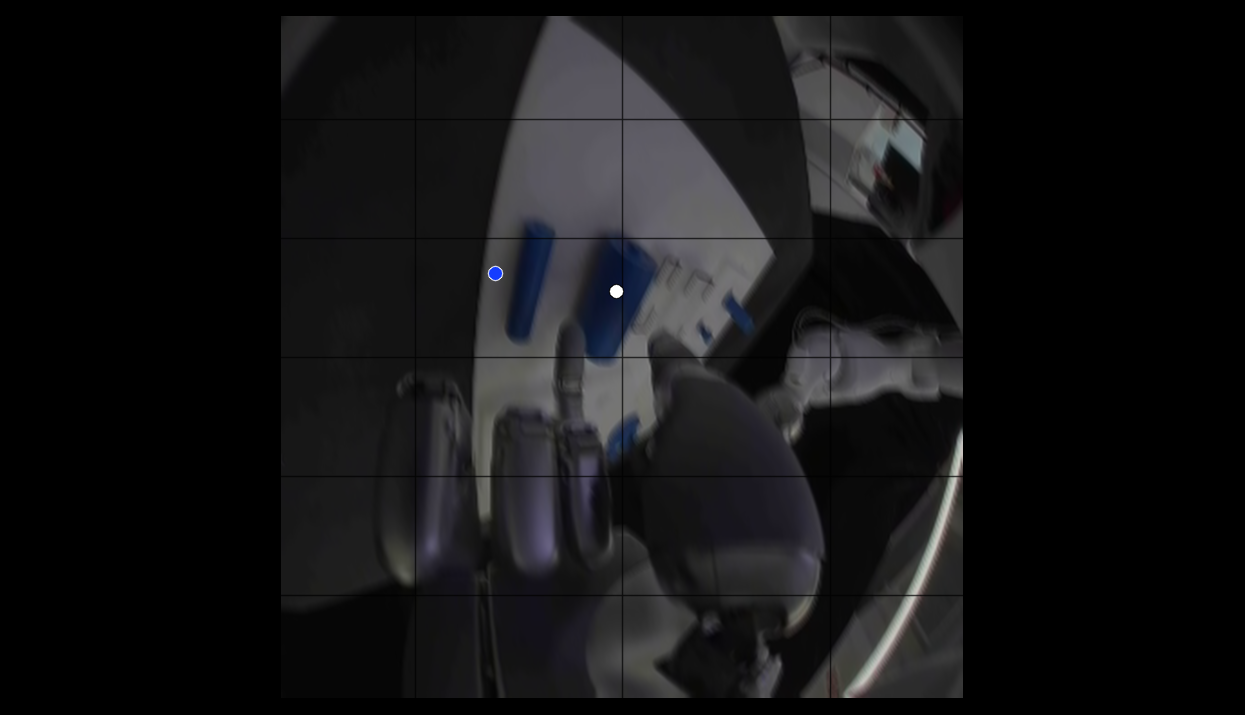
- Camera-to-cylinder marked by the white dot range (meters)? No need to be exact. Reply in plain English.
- The camera is 0.13 m from the cylinder marked by the white dot.
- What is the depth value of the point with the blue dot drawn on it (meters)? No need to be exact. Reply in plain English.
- The camera is 0.11 m from the point with the blue dot drawn on it.
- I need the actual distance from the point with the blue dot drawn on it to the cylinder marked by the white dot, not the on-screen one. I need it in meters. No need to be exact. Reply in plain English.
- My estimate is 0.06 m.
